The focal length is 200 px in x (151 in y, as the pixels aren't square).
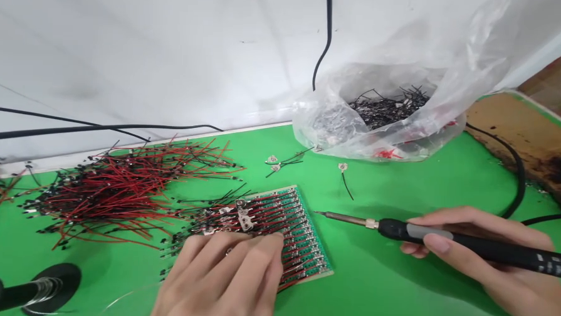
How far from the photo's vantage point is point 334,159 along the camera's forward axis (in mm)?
292

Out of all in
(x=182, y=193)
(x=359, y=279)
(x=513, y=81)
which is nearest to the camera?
(x=359, y=279)

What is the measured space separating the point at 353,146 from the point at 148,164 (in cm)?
29.1

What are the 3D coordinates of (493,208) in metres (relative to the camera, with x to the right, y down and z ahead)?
(0.254, 0.080, 0.229)

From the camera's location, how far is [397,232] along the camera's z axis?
17.3cm

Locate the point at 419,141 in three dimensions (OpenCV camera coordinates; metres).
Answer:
(0.164, -0.026, 0.226)

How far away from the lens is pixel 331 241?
232 millimetres

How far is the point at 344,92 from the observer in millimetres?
325

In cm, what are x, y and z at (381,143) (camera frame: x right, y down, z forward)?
(12.8, -2.5, 24.6)

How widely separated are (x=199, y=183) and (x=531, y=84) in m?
0.576

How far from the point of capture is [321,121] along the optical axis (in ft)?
0.911

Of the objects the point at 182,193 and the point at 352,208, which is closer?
the point at 352,208

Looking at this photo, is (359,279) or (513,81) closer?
(359,279)

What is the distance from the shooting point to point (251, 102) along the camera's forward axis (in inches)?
12.39

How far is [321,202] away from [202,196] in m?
0.161

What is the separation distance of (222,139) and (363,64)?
10.02 inches

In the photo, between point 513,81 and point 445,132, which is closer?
point 445,132

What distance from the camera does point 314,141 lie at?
28.1 centimetres

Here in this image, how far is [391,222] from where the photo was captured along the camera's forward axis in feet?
0.586

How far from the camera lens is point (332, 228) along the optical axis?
23.9 centimetres

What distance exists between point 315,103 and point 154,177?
0.254 meters

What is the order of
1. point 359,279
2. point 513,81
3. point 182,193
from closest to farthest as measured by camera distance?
1. point 359,279
2. point 182,193
3. point 513,81

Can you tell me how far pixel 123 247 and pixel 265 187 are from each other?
19.0cm
